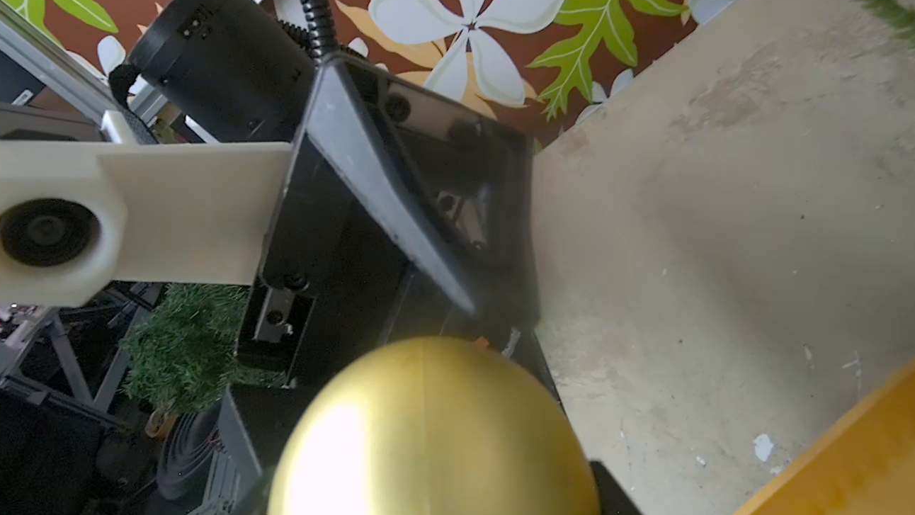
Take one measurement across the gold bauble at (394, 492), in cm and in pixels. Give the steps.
Actual span ≈ 5.3 cm
Edge pixels: (271, 492), (597, 492)
Span in the image = 597 − 271 = 326 px
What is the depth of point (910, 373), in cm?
26.2
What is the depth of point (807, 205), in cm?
41.5
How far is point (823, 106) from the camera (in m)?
0.459
